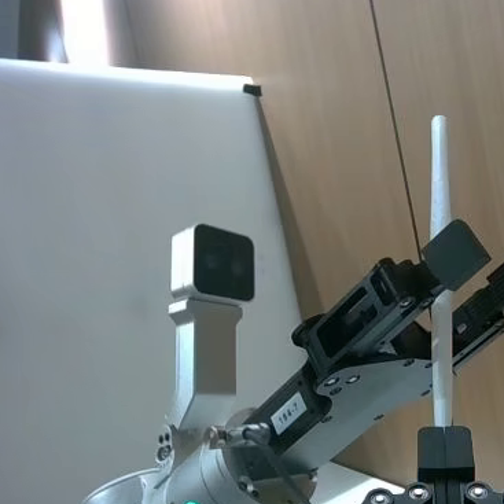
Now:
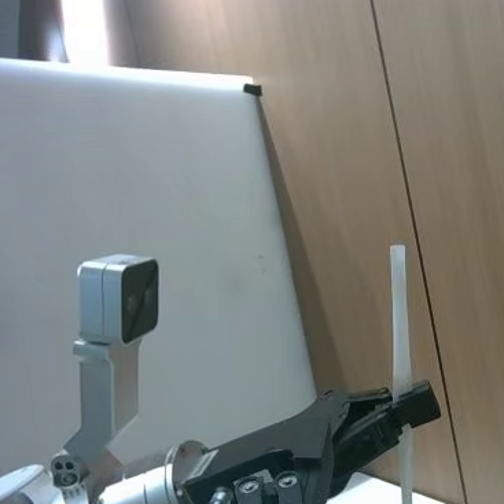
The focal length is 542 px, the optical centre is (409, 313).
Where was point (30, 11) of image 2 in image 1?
[30, 12]
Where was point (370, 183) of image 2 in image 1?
[369, 183]
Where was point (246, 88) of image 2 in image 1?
[246, 88]
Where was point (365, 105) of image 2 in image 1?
[365, 104]
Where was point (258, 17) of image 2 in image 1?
[258, 17]
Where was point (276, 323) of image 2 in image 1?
[276, 323]
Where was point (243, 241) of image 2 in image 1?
hidden
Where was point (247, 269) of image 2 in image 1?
hidden
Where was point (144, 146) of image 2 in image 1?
[144, 146]
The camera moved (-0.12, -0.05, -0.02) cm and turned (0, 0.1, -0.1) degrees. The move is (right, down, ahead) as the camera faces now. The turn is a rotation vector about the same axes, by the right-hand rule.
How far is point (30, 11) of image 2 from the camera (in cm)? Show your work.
Match in image 1: (30, 12)
Lens distortion: small
With the camera's turn undone = (30, 12) rotated by (0, -0.1, 0.1) degrees = (29, 11)
Disparity in x = 29 - 30 = -1 px, too small to triangulate
Depth: about 134.9 cm
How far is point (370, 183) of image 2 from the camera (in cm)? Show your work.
Match in image 1: (369, 183)
Lens distortion: small
With the camera's turn undone = (369, 183) rotated by (0, -0.1, 0.1) degrees = (368, 183)
Disparity in x = 368 - 370 = -2 px, too small to triangulate
Depth: about 72.9 cm
